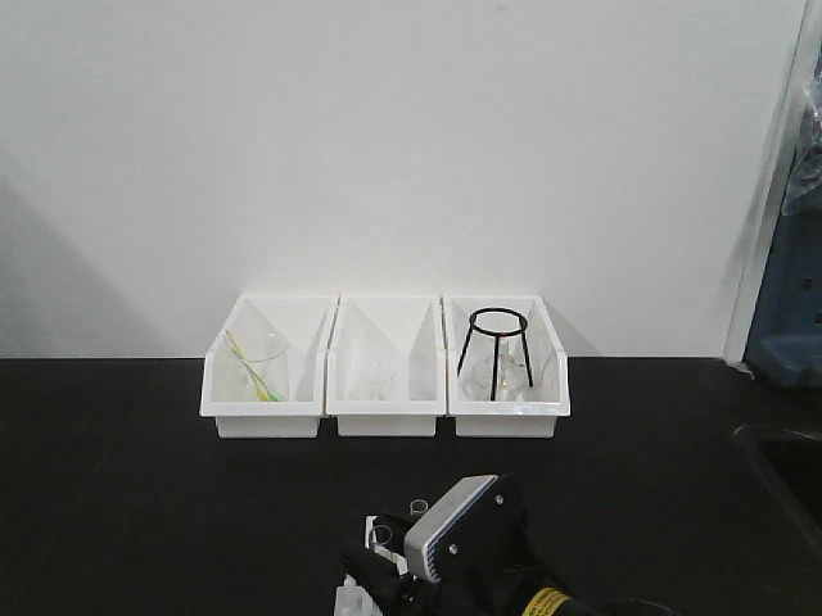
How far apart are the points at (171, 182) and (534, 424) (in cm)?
61.9
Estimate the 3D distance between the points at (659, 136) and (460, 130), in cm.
28.5
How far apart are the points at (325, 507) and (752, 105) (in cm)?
78.3
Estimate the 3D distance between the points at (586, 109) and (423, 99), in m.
0.23
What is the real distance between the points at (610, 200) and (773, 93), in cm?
25.2
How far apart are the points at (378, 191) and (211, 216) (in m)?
0.25
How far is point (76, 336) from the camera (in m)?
1.02
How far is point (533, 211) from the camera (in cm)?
93.5
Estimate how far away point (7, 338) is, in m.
1.02
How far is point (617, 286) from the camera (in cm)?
99.1
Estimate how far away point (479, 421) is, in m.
0.82
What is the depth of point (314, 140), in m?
0.90
